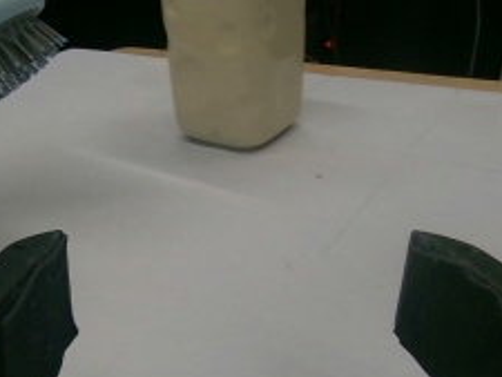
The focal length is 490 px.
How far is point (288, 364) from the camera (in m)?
0.192
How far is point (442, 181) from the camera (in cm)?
29.5
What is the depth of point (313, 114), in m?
0.403
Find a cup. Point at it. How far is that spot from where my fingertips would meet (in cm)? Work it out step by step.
Where the fingertips would meet: at (233, 277), depth ≈ 11.2 cm
Cup: at (233, 21), depth ≈ 30.0 cm
Forward = object depth - fingertip depth = 30.0 - 11.2 = 18.8 cm
Right of the fingertips ≈ 1.4 cm
Down from the fingertips ≈ -14.8 cm
Distance = √(forward² + right² + down²) = √(18.8² + 1.4² + (-14.8)²) = 24.0 cm
